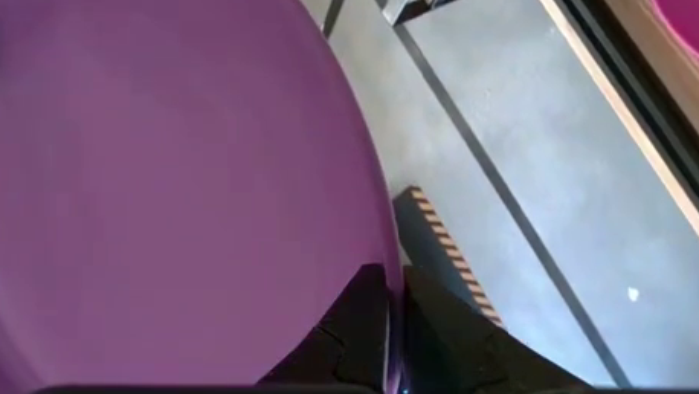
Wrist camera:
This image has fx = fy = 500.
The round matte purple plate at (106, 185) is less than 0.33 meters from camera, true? Yes.
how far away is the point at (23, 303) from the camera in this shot 17.7 centimeters.
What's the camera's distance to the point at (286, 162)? 12.2 centimeters.
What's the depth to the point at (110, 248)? 16.2 centimeters.
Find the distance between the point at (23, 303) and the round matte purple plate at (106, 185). 6.3 centimeters.
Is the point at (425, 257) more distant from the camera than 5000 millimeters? No.
